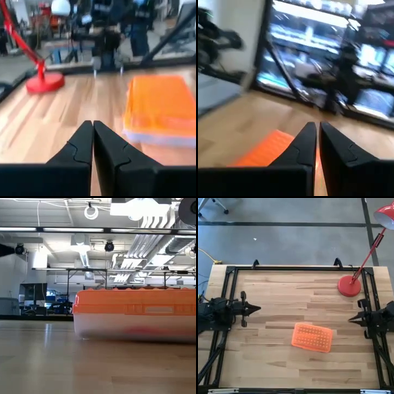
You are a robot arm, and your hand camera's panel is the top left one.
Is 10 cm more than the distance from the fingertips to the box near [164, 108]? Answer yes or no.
no
